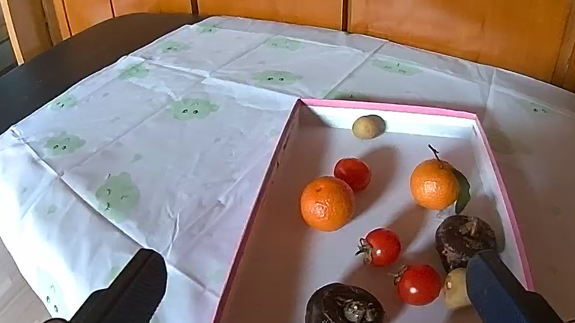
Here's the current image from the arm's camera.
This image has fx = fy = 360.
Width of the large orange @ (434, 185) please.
approx. 1.4 inches

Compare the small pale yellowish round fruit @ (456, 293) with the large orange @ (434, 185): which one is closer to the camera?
the small pale yellowish round fruit

